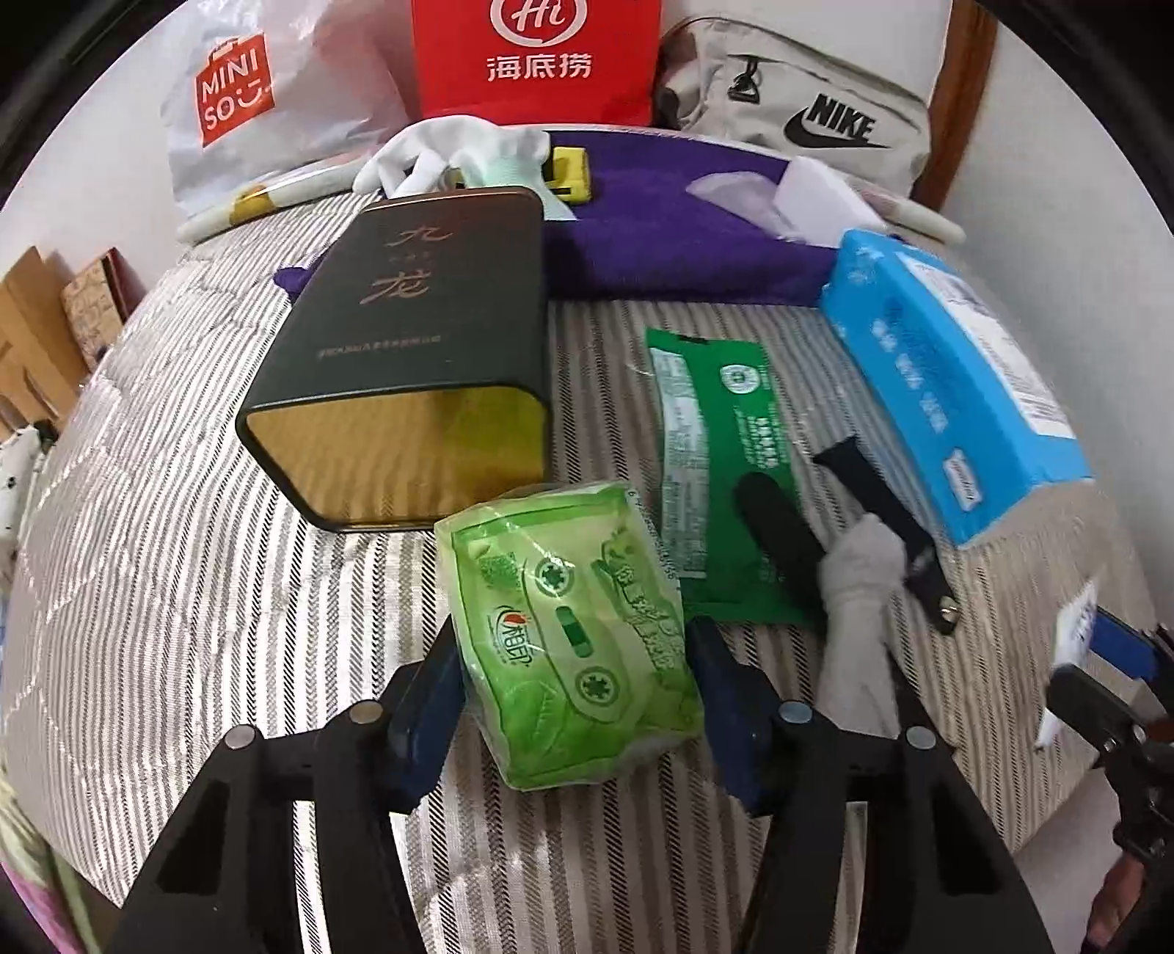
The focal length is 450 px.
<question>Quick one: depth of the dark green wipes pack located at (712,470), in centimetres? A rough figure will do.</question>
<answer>15 centimetres</answer>
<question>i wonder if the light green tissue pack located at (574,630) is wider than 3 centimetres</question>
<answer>yes</answer>
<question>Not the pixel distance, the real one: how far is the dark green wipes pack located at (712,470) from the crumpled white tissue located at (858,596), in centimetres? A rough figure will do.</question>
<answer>6 centimetres</answer>
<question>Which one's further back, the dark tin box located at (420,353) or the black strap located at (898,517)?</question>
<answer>the black strap</answer>
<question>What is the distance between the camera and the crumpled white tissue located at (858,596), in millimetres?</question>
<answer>113 millimetres</answer>
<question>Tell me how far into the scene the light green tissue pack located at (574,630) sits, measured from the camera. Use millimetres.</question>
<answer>101 millimetres</answer>
